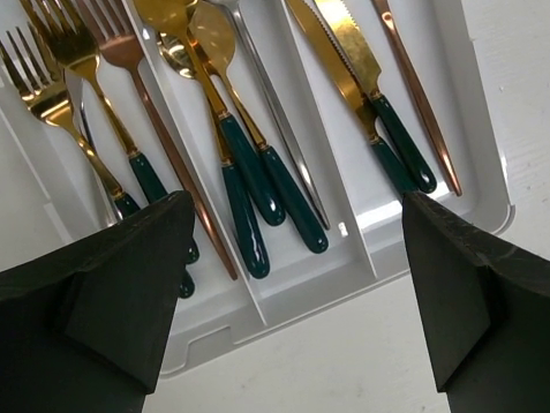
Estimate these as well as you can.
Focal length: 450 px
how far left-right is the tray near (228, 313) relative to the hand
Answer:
Left 5.3 centimetres
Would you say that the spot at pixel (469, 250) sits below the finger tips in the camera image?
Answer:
Yes
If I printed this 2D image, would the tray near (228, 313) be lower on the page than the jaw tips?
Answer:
Yes
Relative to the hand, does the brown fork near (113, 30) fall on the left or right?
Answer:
Left
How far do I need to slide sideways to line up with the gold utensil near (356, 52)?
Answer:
Right 3.5 centimetres
